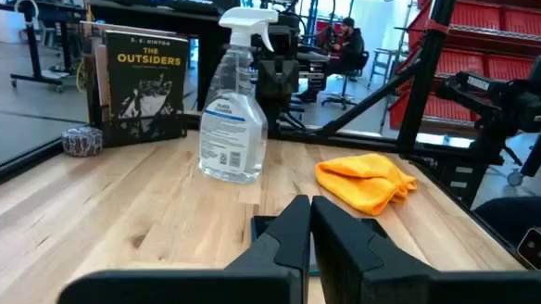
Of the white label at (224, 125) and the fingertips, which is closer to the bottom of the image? The fingertips are nearer the bottom of the image than the white label at (224, 125).
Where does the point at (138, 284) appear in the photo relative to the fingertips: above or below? The point at (138, 284) appears below the fingertips in the photo.
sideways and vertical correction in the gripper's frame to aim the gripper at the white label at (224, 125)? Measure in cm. Shift 10.5 cm to the left and 5.5 cm down.
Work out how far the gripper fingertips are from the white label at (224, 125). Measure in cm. I'd put it at 37.2 cm.
